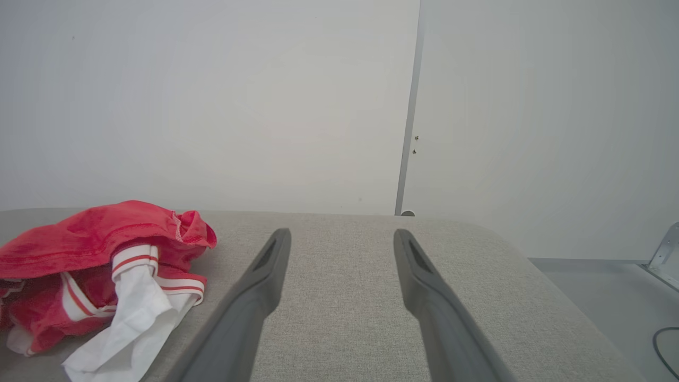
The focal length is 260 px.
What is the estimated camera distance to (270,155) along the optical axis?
66.7 centimetres

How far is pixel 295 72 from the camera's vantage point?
0.593 meters

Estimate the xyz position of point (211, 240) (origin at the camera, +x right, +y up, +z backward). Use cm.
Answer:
(-15.3, -6.0, -31.8)

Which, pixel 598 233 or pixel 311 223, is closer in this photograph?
pixel 311 223

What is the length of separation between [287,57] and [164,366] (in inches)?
22.68

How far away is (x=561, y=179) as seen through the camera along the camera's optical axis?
0.754 metres

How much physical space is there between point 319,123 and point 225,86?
0.752 feet

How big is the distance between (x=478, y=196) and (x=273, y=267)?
32.13 inches

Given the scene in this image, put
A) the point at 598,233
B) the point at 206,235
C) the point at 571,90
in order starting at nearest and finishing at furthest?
the point at 206,235 → the point at 571,90 → the point at 598,233

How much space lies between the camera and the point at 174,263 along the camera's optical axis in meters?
0.273

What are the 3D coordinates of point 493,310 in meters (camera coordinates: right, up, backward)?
(0.180, -0.139, -0.300)

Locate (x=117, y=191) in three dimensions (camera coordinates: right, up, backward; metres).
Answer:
(-0.599, -0.002, -0.698)

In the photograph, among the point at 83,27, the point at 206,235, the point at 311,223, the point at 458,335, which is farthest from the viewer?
the point at 83,27

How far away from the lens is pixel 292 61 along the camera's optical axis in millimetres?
584

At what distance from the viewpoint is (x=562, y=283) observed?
928 millimetres

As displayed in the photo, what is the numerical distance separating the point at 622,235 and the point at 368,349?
43.16 inches

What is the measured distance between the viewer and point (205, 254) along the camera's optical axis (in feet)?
1.165

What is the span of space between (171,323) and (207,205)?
1.769 ft

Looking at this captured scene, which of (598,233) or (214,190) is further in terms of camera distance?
(598,233)

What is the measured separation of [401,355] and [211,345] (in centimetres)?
23.4

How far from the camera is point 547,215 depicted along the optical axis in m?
0.804

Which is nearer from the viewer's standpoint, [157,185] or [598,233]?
[157,185]

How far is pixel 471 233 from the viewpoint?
47.7 cm
